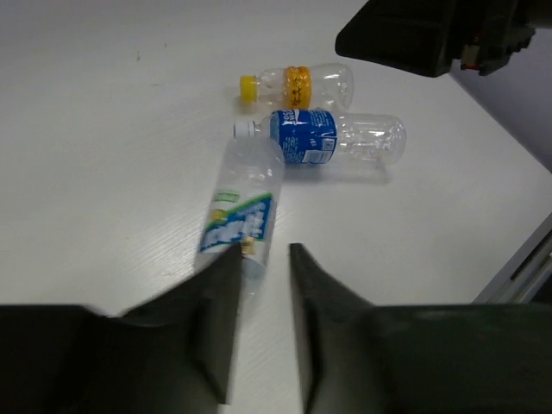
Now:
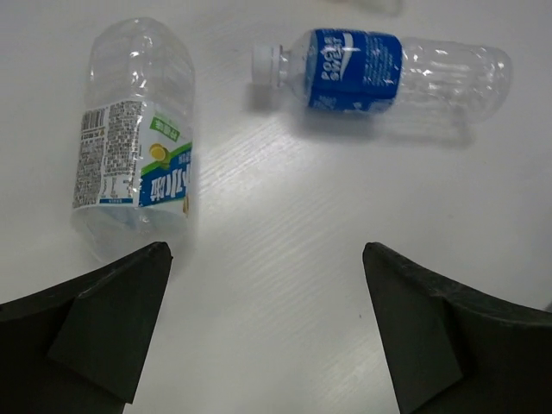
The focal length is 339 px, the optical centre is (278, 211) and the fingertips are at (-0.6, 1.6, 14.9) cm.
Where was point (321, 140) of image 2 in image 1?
[285, 184]
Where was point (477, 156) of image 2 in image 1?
[395, 191]
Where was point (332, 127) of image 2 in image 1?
[292, 175]
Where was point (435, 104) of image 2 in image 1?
[361, 154]
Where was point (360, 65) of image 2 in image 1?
[309, 132]
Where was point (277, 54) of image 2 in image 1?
[252, 127]
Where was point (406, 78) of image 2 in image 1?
[340, 140]
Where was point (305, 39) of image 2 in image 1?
[270, 116]
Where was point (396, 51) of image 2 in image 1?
[330, 121]
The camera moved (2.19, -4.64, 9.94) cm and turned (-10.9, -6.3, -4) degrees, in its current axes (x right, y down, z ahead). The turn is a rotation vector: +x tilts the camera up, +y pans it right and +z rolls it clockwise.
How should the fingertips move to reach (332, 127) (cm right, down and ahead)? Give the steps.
In image 1: (292, 175)
Lens distortion: small
Corrected for the turn = (292, 175) rotated by (10.9, 6.3, 4) degrees = (336, 109)
Parallax in y = 109 - 127 = -18 px
Pixels from centre = 109 - 211 = -102 px
Depth = (focal length * move down - pixels from centre * move ahead) / parallax = (339 * (-4.64) - (-102) * 9.94) / (-18) = (-1572.96 - (-1013.88)) / (-18) = -559.08 / (-18) = 31.1 cm
Right of the camera = (x - centre x) * depth / focal length = (332 - 278) * 31.1 / 339 = 5.0 cm
Down from the camera = (y - centre y) * depth / focal length = (127 - 211) * 31.1 / 339 = -7.7 cm
From the fingertips = (right, down, depth) - fingertips = (5.0, -7.7, 31.1) - (-0.6, 1.6, 14.9) = (5.6, -9.3, 16.2) cm
Between the fingers? no
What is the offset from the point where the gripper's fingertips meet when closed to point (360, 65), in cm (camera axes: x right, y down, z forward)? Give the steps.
In image 1: (309, 132)
Lens distortion: small
Corrected for the turn = (309, 132) rotated by (10.9, 6.3, 4) degrees = (359, 62)
Parallax in y = 62 - 65 = -3 px, too small to triangulate
Depth by eye: about 25.2 cm
Right of the camera: about 6.2 cm
Down from the camera: about -11.0 cm
From the fingertips = (right, down, depth) - fingertips = (6.2, -11.0, 25.2) - (-0.6, 1.6, 14.9) = (6.8, -12.6, 10.3) cm
Between the fingers? no
